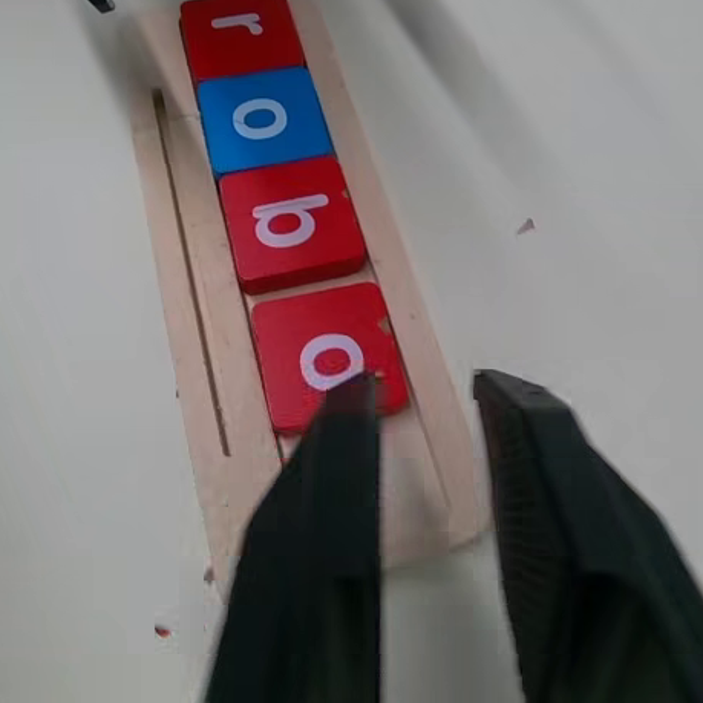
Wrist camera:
[request] Is the measured width of the blue block located at 261,117 above 6 cm? True or false?
[reply] false
[request] in this photo, which way does the blue block located at 261,117 have to slide to end up at the pale wooden tray located at 434,510: right or left?
[reply] right
[request] From what you can see on screen, is the blue block located at 261,117 up or down from the pale wooden tray located at 434,510?
[reply] up
